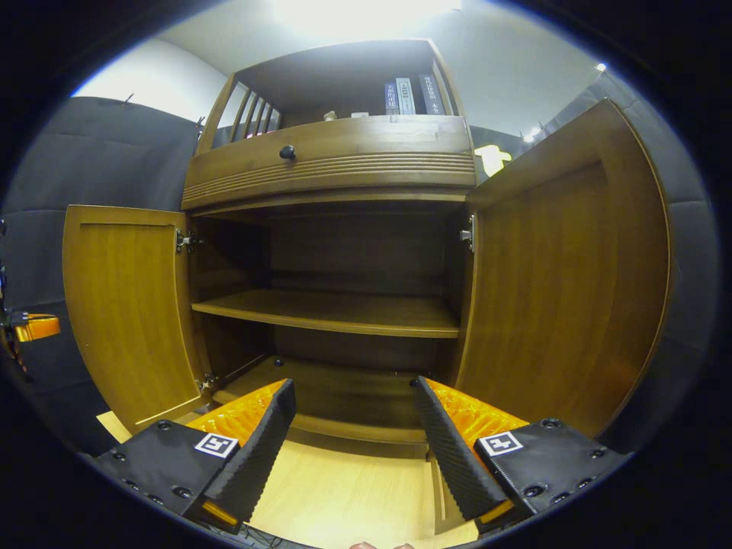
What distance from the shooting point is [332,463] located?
0.389 meters

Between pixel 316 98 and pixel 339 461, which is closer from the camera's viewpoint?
pixel 339 461

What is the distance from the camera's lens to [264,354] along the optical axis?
68.9 centimetres

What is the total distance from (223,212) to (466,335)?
46.5 cm

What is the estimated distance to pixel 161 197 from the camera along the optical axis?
73.7 cm

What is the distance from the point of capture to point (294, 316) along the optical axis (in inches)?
15.51

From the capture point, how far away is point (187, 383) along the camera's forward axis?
0.367m

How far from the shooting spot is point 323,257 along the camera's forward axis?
68.0cm

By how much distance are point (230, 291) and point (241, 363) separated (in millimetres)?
233

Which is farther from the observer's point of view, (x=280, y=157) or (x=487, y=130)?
(x=487, y=130)

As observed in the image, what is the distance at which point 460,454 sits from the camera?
6.2cm

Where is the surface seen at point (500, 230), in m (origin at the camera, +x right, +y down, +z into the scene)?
(0.138, -0.051, 0.220)

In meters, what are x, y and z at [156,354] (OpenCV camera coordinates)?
(-0.393, 0.170, 0.309)

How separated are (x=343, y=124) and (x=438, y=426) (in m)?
0.426

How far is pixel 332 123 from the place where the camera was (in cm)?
32.3

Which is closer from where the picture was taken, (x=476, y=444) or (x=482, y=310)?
(x=476, y=444)

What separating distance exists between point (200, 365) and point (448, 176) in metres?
0.625

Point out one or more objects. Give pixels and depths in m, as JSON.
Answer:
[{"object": "bare inner shelf", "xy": [332, 313], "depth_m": 0.427}, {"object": "wooden shoe cabinet", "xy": [332, 171], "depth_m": 0.324}]
